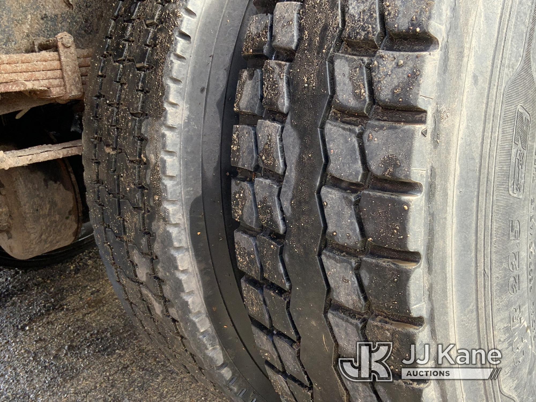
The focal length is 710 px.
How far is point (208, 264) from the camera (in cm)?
71.8
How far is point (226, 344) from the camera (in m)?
0.754
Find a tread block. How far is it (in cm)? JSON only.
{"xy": [344, 151], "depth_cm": 55.0}
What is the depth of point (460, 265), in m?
0.557
